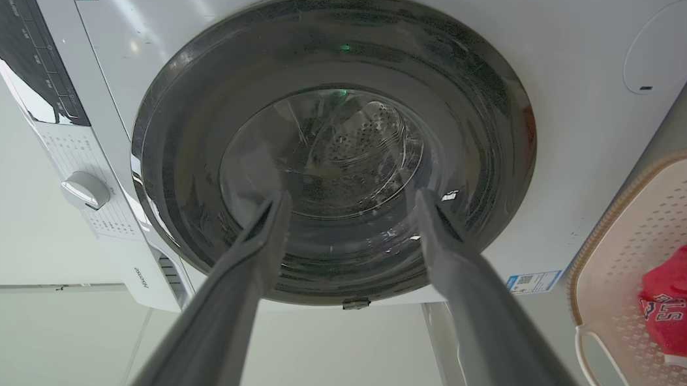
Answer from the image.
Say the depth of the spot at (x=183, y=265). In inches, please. 21.0
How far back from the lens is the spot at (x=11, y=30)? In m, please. 0.334
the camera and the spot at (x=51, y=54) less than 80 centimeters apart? Yes
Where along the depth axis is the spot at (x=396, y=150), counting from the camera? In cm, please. 46.8
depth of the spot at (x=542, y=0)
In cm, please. 31.9
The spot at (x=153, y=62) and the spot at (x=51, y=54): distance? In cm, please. 13.2
